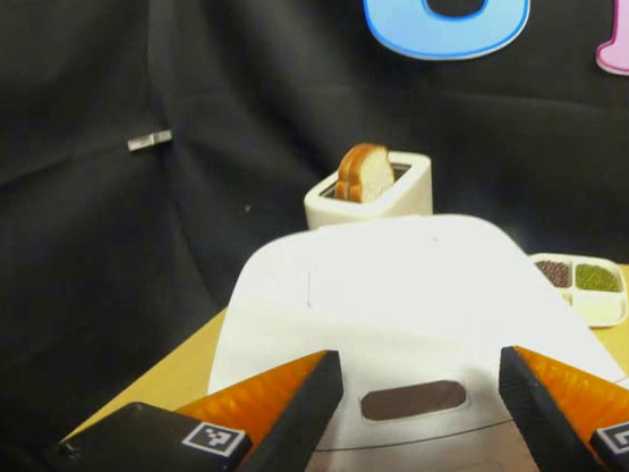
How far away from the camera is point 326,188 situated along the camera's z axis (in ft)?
1.622

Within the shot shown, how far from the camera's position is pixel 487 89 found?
458 mm

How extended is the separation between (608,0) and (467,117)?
1.049ft

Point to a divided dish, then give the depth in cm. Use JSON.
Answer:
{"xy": [580, 284], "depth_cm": 43.2}

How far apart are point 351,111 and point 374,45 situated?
0.138 metres

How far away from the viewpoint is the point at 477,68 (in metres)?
0.448

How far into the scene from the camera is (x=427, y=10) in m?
0.435

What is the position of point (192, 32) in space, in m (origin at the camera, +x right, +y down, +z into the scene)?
(-0.314, -0.494, 0.674)

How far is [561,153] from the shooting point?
17.66 inches

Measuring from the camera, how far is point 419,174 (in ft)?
1.564

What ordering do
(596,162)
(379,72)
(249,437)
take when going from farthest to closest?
(379,72) > (596,162) > (249,437)

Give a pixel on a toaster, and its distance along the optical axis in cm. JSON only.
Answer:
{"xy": [408, 188], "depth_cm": 45.8}

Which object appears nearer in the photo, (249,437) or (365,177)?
(249,437)

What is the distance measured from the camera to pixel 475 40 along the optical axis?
426 mm

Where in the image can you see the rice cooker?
(410, 306)

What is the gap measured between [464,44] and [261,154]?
1.568 ft

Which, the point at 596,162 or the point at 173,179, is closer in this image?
the point at 596,162

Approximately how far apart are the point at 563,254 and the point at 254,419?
634mm

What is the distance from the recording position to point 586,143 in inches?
16.41

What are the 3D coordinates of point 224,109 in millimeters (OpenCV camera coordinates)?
(-210, -301, 740)
